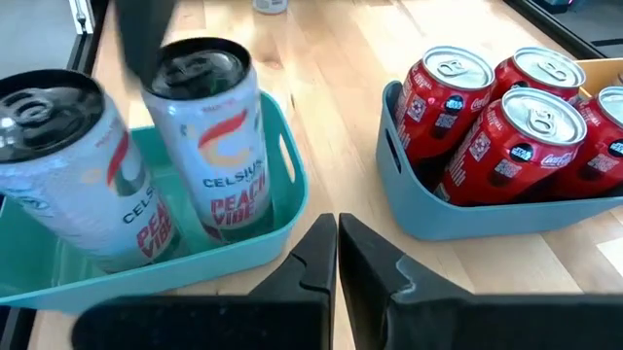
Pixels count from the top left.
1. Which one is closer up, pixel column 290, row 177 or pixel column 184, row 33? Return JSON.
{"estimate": "pixel column 290, row 177"}
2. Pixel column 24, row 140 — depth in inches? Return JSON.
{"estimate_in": 4.9}
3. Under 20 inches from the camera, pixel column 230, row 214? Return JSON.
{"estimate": true}
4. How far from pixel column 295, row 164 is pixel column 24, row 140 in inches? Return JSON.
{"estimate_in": 6.0}
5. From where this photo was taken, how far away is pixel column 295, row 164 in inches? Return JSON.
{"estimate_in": 9.3}
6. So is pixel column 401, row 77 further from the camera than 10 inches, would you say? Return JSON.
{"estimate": true}
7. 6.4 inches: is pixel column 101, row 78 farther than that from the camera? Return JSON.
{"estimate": true}
